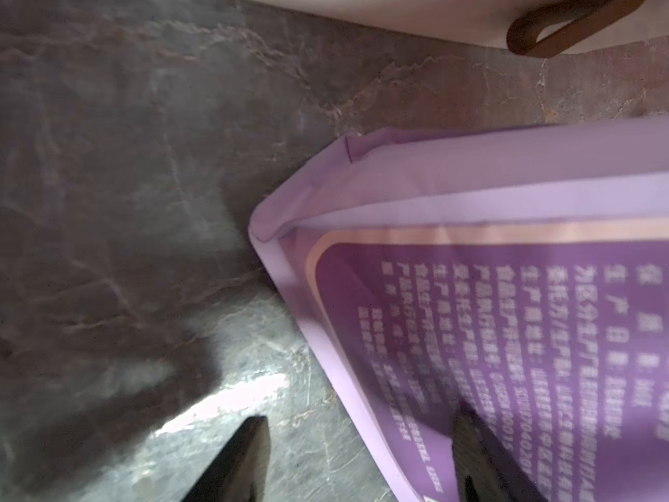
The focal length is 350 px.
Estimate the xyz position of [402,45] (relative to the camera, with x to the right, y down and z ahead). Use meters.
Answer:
(0.026, -0.072, 0.127)

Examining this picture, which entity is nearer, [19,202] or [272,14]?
[19,202]

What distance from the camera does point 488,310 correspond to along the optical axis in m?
0.077

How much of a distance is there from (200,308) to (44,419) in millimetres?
39

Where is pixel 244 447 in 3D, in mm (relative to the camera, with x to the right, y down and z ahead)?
(-20, 42, 85)

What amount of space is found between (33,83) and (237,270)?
0.060 meters

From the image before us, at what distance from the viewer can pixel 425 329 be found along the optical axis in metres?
0.087

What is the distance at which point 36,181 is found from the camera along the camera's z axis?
7.9 centimetres

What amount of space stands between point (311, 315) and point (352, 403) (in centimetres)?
4.6

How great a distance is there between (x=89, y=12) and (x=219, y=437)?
0.362ft

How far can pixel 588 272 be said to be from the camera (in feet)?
0.210

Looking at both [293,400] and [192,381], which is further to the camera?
[293,400]

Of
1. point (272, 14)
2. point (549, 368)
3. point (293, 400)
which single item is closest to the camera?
point (549, 368)

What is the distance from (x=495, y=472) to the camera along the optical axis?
0.071 m

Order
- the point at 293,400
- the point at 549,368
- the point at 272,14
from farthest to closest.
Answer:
the point at 293,400 → the point at 272,14 → the point at 549,368

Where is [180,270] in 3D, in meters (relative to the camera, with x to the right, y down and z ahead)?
(-0.041, 0.005, 0.099)

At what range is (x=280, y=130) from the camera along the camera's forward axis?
107 mm

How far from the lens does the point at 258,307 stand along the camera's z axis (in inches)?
4.48

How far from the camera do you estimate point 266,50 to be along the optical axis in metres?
0.100

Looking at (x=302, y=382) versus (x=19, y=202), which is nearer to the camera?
(x=19, y=202)

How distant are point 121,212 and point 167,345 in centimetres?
3.6

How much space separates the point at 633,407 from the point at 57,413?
0.131 metres

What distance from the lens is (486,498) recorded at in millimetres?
74
